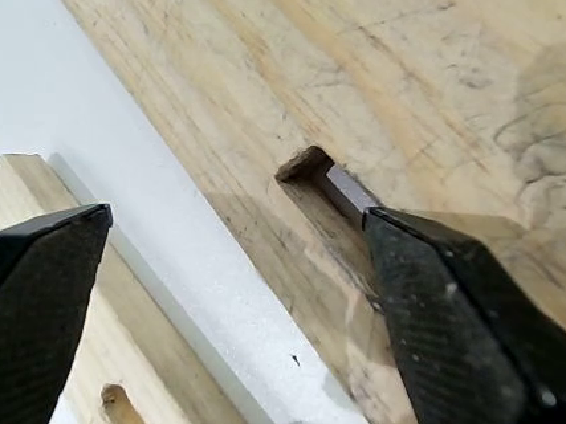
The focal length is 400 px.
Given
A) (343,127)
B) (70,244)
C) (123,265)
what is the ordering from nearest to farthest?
(70,244), (343,127), (123,265)

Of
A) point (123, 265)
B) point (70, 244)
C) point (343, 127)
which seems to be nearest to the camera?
point (70, 244)

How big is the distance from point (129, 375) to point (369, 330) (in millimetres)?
72

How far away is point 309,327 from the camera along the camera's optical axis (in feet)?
0.335

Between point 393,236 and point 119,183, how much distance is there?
0.351 feet

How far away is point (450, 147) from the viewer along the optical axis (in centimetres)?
9.5

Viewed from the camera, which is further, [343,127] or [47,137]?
[47,137]

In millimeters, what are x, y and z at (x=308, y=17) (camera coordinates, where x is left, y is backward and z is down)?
(-6, -102, -50)

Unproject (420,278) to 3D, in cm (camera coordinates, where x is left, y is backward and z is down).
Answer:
(-2.5, -7.6, 1.2)

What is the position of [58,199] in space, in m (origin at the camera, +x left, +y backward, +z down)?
(0.084, -0.143, -0.005)

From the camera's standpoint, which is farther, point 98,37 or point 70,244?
point 98,37

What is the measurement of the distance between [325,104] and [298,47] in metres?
0.016

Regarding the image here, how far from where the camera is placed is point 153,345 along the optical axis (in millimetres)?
122

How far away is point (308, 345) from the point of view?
12.0 centimetres

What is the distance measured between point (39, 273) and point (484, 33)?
10.5 cm

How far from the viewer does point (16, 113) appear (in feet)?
0.566

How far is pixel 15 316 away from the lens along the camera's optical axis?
6.0 cm

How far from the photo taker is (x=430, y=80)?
9.7 cm

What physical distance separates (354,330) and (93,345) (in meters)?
0.081

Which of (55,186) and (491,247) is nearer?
(491,247)

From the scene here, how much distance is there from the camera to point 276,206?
108mm

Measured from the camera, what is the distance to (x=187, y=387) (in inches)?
4.64

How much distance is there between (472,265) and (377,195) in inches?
1.40
